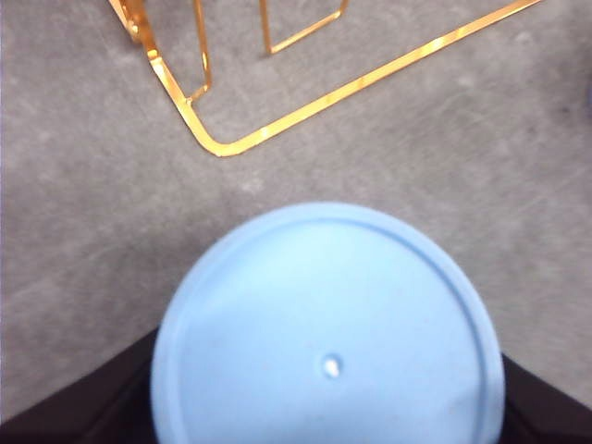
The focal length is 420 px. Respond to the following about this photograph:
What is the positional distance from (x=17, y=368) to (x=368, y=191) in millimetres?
169

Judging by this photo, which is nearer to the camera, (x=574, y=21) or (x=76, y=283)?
(x=76, y=283)

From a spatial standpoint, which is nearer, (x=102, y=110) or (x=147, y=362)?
(x=147, y=362)

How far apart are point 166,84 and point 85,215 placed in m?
0.07

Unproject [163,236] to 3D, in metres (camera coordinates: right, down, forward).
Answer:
(-0.065, 0.007, 0.190)

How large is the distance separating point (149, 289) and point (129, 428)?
0.12 meters

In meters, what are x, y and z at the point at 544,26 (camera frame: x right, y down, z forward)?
(0.136, -0.112, 0.242)

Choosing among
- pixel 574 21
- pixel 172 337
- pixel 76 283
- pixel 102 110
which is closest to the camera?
pixel 172 337

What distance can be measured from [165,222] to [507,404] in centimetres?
15.7

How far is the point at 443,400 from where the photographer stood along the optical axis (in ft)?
0.24

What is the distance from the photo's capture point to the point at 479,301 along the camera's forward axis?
0.08m

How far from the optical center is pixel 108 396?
70 millimetres

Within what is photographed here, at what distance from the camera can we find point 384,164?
0.21 metres

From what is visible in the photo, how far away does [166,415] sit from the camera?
0.226ft

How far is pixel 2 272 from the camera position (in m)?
0.18

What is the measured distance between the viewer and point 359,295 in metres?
0.08

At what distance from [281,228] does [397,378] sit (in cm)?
3.4

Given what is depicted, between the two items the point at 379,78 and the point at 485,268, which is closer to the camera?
the point at 485,268

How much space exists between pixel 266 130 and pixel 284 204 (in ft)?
0.13

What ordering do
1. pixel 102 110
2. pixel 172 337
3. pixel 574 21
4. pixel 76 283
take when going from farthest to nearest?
pixel 574 21 > pixel 102 110 > pixel 76 283 > pixel 172 337

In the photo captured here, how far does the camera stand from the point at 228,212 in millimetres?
196

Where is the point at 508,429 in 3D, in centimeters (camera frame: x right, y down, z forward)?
(3.3, 3.5, 7.0)

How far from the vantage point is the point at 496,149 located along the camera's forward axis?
0.712ft
